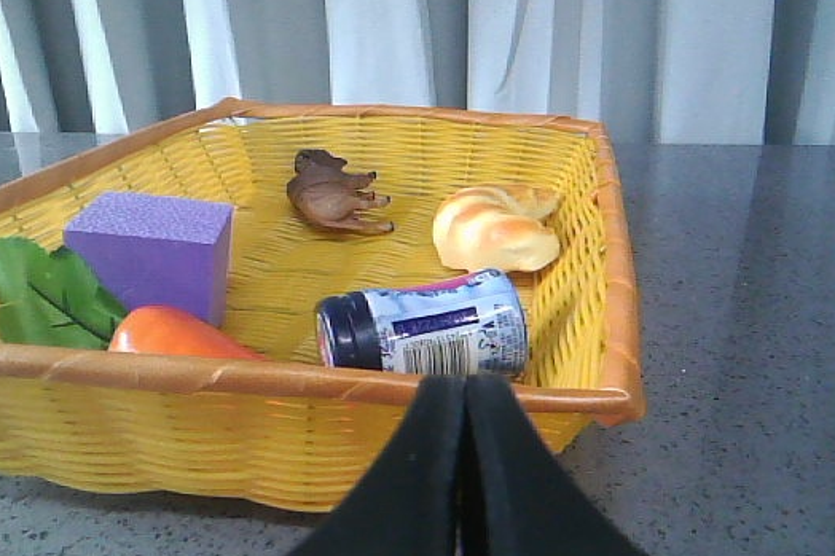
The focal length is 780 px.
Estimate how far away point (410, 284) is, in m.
0.448
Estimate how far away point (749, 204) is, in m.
0.590
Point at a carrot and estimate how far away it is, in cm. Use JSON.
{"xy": [166, 330], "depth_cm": 29.9}
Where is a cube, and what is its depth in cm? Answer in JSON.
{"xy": [158, 250], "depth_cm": 33.6}
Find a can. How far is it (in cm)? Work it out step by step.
Pixel: (459, 324)
Opposite edges: (317, 322), (525, 322)
Apparent size = 525 − 317 = 208 px
True size ≈ 8.3 cm
Depth = focal length × true size ÷ apparent size = 780 × 8.3 ÷ 208 = 31.1 cm
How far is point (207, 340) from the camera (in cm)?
30.1
